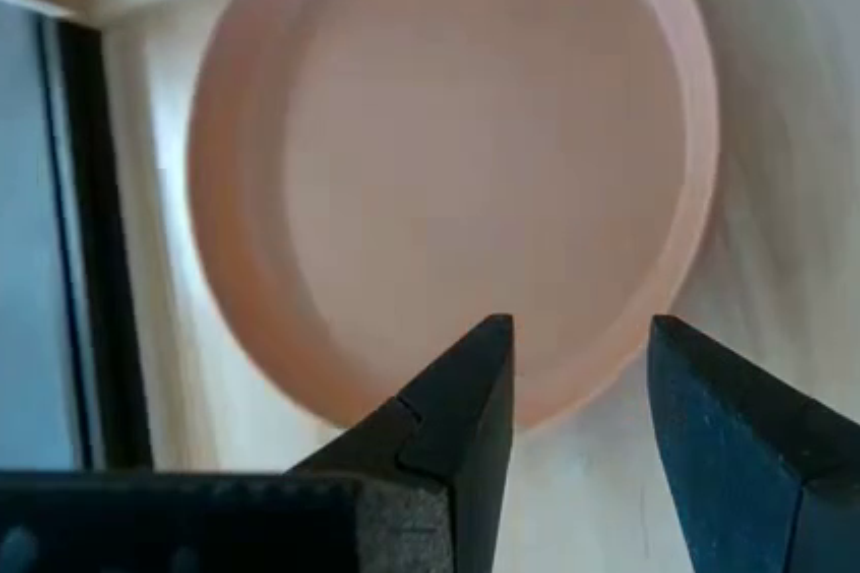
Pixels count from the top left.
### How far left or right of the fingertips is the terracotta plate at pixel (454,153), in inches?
Left by 1.4 inches.

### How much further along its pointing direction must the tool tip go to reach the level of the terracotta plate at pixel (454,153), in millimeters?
~118 millimeters.

